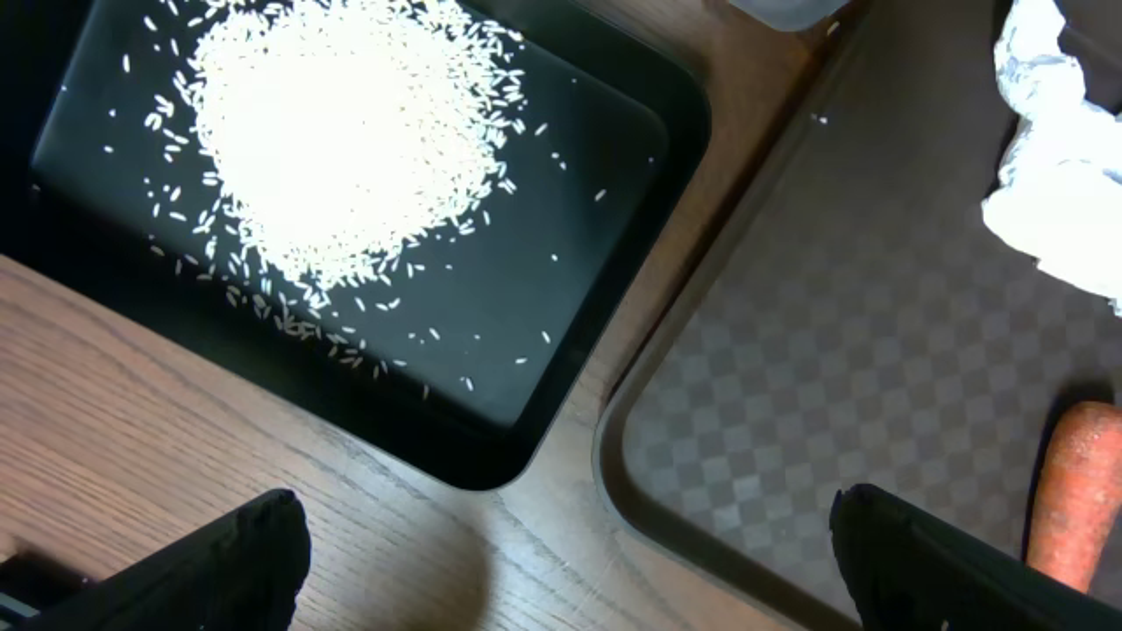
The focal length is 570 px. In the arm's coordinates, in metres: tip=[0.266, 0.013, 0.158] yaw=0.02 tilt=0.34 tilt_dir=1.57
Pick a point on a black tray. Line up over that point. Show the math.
Black tray: pixel (621, 104)
Going straight down, the gripper lands at: (560, 349)
Offset right in the image ≈ 0.024 m
Offset up in the image ≈ 0.108 m
Image right, in the arm's axes = (cos(yaw), sin(yaw)) = (cos(0.02), sin(0.02)) = (1.000, 0.020)
Image up, in the arm's axes = (-sin(yaw), cos(yaw)) = (-0.020, 1.000)
Move = offset right × image right + offset up × image up = 0.024 × (1.000, 0.020) + 0.108 × (-0.020, 1.000) = (0.022, 0.108) m
Target = tip + move = (0.266, 0.013) + (0.022, 0.108) = (0.288, 0.121) m
Length of the move = √(0.022² + 0.108²) = 0.110 m
Already lined up (within 0.02 m)? 0.110 ≥ 0.02, so no
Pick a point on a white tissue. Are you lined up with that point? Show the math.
White tissue: pixel (1054, 209)
Going straight down, the gripper lands at: (560, 349)
Offset right in the image ≈ 0.211 m
Offset up in the image ≈ 0.065 m
Image right, in the arm's axes = (cos(yaw), sin(yaw)) = (cos(0.02), sin(0.02)) = (1.000, 0.020)
Image up, in the arm's axes = (-sin(yaw), cos(yaw)) = (-0.020, 1.000)
Move = offset right × image right + offset up × image up = 0.211 × (1.000, 0.020) + 0.065 × (-0.020, 1.000) = (0.210, 0.069) m
Target = tip + move = (0.266, 0.013) + (0.210, 0.069) = (0.476, 0.082) m
Length of the move = √(0.210² + 0.069²) = 0.221 m
Lined up (within 0.02 m)? 0.221 ≥ 0.02, so no
